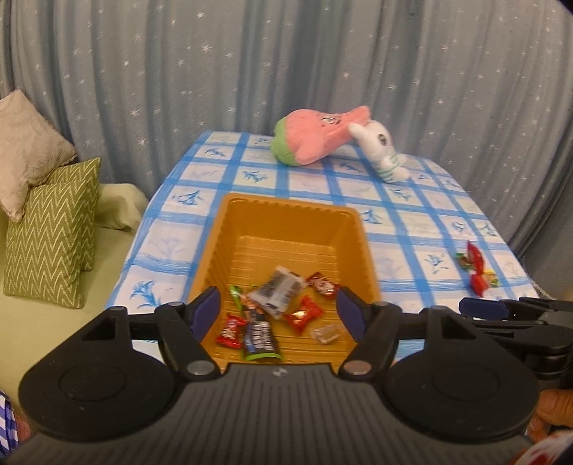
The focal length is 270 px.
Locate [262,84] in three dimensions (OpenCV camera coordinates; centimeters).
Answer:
(-4.9, -42.7, 72.6)

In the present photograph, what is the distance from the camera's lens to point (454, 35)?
570mm

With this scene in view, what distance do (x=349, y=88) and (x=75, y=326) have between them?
1.044m

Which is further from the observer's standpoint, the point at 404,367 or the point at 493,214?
the point at 493,214

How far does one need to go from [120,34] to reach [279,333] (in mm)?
908

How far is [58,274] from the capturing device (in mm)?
555

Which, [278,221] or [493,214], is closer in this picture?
[278,221]

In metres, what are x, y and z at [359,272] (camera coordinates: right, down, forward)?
(0.106, 0.060, 0.336)

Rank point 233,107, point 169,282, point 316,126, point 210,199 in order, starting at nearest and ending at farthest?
1. point 169,282
2. point 210,199
3. point 316,126
4. point 233,107

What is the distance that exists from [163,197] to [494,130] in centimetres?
123.2

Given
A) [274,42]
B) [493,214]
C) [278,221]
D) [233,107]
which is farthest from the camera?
[493,214]

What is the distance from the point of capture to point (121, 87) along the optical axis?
68.1cm

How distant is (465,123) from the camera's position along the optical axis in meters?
0.762

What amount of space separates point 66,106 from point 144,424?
111.0 cm

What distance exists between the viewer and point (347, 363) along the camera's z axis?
0.062 m

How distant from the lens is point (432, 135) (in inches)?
32.43

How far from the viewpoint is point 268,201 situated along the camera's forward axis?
40.5 centimetres

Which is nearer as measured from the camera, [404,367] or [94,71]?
[404,367]

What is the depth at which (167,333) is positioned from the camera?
75 mm

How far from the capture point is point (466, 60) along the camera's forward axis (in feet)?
2.012

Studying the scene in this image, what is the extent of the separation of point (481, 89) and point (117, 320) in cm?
110.4

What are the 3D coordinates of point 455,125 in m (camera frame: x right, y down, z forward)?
(0.655, -0.375, 0.783)

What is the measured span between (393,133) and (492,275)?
570 millimetres
